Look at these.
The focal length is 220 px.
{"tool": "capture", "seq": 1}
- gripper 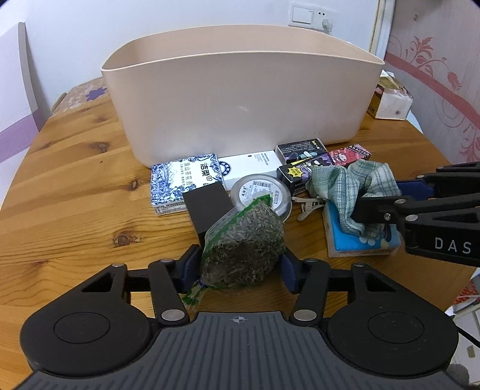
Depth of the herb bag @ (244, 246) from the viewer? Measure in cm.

12.4

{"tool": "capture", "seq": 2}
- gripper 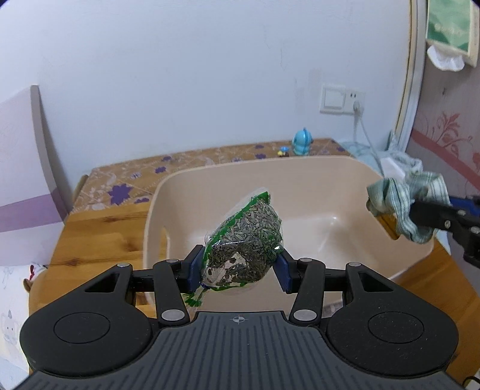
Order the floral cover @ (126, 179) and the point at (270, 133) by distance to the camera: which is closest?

floral cover @ (126, 179)

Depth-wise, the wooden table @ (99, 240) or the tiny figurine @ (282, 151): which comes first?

wooden table

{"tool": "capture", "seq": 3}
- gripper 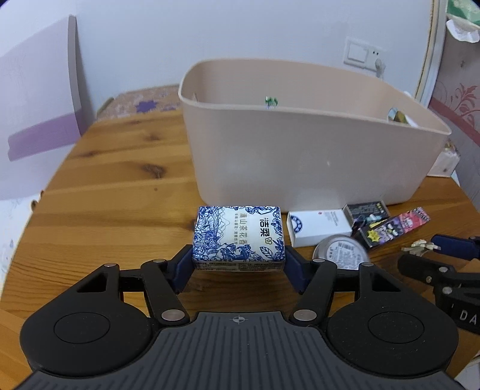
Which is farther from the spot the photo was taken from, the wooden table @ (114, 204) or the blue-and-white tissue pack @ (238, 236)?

wooden table

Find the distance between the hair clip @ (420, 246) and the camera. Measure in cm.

14.6

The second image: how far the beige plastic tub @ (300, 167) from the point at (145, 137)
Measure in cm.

41.8

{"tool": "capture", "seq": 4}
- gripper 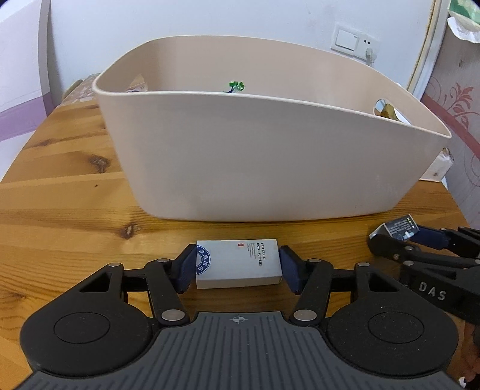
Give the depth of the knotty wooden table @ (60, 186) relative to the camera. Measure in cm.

19.5

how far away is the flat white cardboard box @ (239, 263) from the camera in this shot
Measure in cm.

13.9

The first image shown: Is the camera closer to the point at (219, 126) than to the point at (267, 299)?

No.

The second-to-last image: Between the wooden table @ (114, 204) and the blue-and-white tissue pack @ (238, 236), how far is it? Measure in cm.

17.4

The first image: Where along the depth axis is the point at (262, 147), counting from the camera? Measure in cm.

22.1

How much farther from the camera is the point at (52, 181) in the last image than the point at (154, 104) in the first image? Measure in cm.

4.2

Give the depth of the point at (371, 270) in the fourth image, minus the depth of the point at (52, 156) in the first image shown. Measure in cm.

-17.1

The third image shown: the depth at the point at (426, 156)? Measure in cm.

16.7

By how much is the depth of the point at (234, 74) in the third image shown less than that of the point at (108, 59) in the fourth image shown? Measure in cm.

14.8

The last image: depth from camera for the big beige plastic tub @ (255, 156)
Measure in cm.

12.0

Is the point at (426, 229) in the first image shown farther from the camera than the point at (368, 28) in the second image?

No.

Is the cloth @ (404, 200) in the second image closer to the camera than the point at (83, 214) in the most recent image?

Yes.

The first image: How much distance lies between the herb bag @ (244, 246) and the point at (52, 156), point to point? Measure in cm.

33.6

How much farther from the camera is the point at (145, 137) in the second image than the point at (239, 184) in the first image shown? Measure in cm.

35.1

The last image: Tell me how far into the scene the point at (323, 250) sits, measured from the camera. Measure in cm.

18.2

